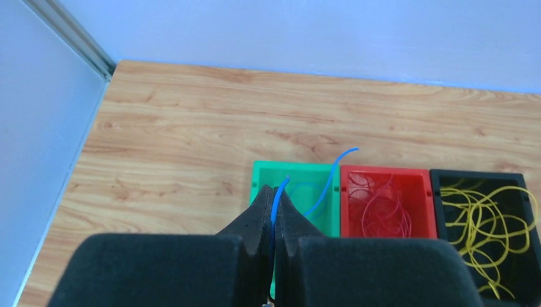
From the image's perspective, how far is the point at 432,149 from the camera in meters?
0.463

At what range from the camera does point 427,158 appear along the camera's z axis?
1.503ft

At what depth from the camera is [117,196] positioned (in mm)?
468

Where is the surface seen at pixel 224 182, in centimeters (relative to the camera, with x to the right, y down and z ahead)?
(-8.6, 4.4, 46.5)

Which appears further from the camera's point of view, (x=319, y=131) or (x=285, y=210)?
(x=319, y=131)

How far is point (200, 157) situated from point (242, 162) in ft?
0.251

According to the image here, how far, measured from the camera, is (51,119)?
48.7 centimetres

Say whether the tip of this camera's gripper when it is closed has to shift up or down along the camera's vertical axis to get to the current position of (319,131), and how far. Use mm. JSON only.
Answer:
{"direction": "up", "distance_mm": 62}

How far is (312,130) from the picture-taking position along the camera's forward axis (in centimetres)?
49.0

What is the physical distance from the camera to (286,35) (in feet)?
1.484

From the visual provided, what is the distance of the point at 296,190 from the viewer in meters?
0.449

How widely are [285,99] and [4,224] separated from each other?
0.503 m

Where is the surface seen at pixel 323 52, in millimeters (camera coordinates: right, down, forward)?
(84, -179, 476)

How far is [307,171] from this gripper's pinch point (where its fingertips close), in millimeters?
238

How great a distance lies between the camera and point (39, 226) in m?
0.471

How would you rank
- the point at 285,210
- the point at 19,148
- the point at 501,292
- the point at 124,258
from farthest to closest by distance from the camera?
the point at 19,148, the point at 501,292, the point at 285,210, the point at 124,258

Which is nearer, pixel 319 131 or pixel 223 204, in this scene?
pixel 223 204

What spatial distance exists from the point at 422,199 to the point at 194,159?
36.2 centimetres

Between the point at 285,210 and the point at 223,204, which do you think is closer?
the point at 285,210

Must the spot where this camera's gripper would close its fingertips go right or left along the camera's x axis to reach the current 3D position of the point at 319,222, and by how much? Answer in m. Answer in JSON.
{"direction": "right", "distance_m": 0.070}

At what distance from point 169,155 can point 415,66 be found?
0.458 metres

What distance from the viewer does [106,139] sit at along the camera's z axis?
508mm

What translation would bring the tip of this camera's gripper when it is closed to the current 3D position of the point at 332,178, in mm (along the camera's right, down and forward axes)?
(78, 11, 225)

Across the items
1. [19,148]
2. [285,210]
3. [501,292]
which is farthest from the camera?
[19,148]

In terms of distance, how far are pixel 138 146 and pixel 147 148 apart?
1.9cm

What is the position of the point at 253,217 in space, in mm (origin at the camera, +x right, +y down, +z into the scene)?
(-8, 22, 97)

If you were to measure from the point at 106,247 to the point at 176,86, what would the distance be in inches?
21.97
